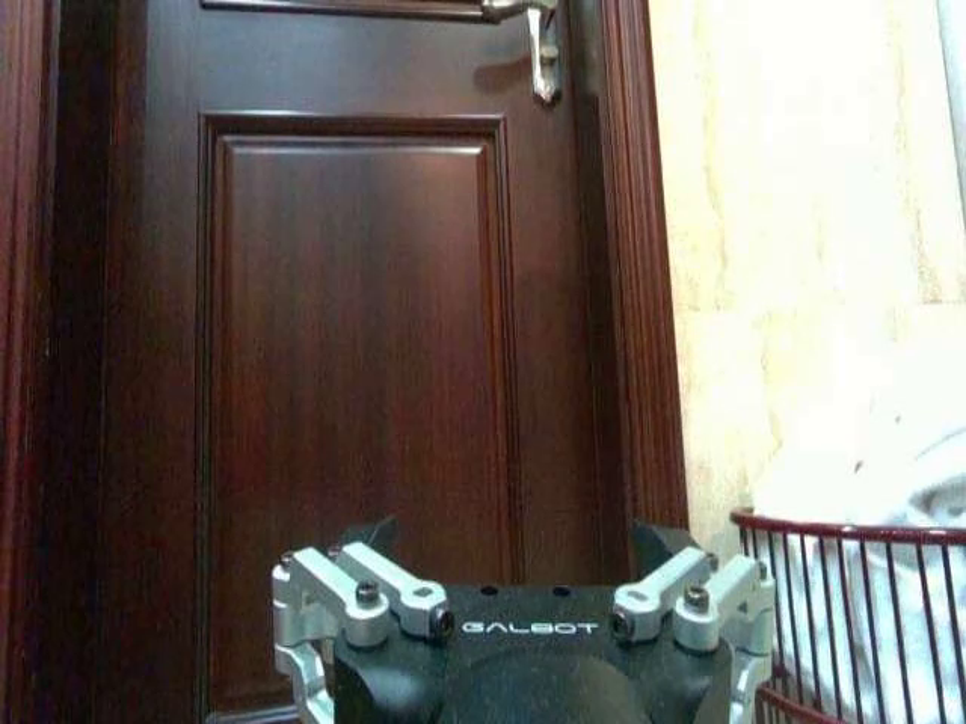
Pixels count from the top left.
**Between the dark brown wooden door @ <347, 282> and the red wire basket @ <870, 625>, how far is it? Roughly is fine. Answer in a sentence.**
Measured in 3D, the distance from the red wire basket @ <870, 625> to the dark brown wooden door @ <347, 282> is 0.66 meters.

